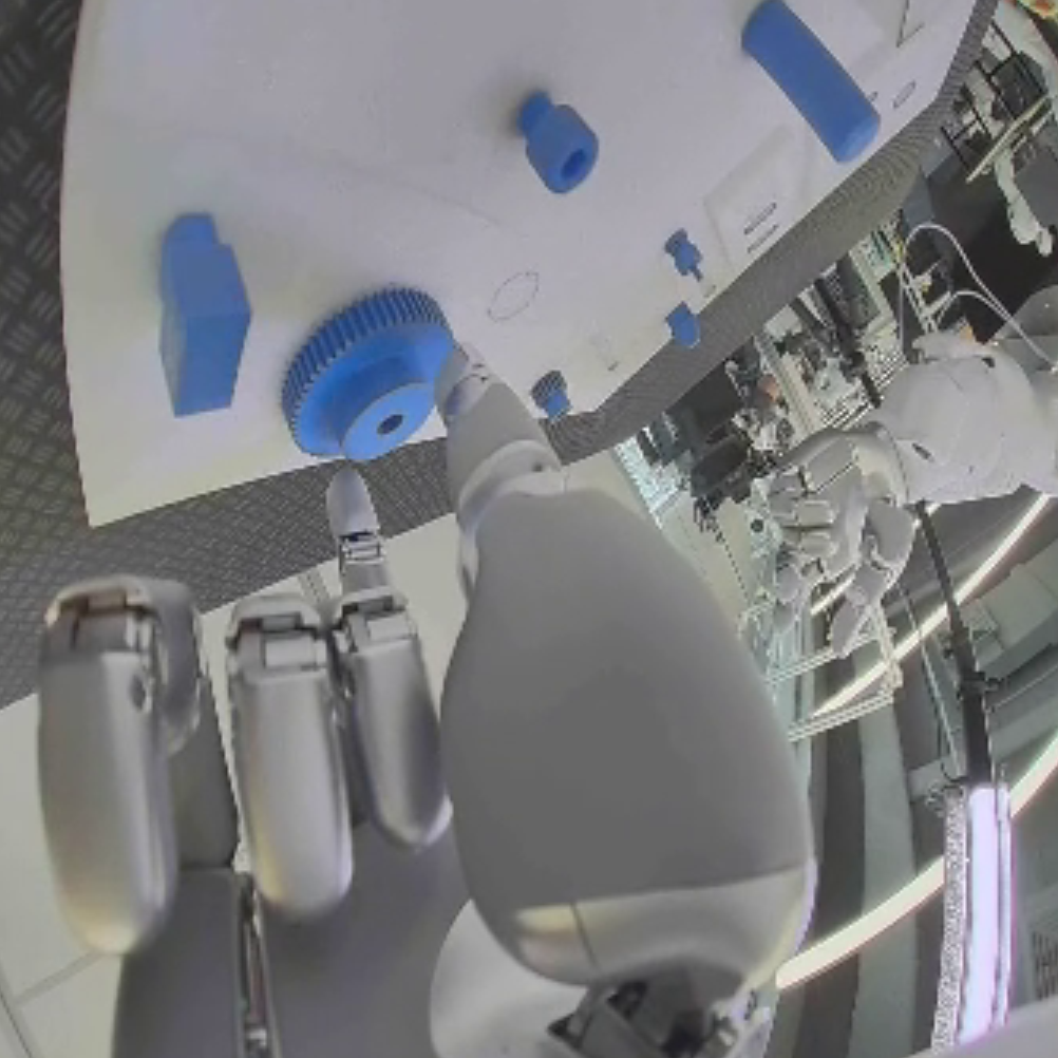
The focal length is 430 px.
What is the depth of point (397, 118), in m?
0.07
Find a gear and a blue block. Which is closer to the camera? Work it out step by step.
Gear: at (375, 378), depth ≈ 11.7 cm
Blue block: at (201, 312), depth ≈ 5.5 cm
Comparison: 5.5 < 11.7
Answer: blue block
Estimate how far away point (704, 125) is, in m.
0.11
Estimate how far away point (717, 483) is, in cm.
187.1
